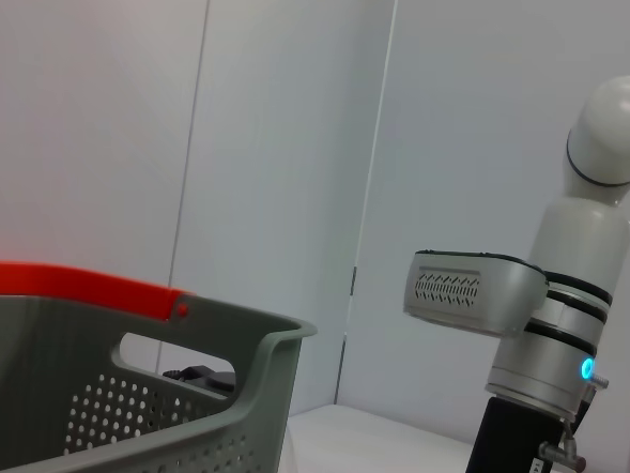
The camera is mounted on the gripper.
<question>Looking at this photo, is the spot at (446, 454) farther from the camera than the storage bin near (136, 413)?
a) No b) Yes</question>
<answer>b)</answer>
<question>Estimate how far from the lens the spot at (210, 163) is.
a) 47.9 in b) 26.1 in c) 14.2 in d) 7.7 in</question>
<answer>b)</answer>
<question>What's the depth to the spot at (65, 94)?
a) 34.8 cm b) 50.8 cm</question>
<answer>b)</answer>
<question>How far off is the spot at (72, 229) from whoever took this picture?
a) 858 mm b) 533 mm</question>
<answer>b)</answer>
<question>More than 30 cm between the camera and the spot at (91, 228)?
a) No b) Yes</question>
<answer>b)</answer>
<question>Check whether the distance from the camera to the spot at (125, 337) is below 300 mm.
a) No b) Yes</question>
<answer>a)</answer>
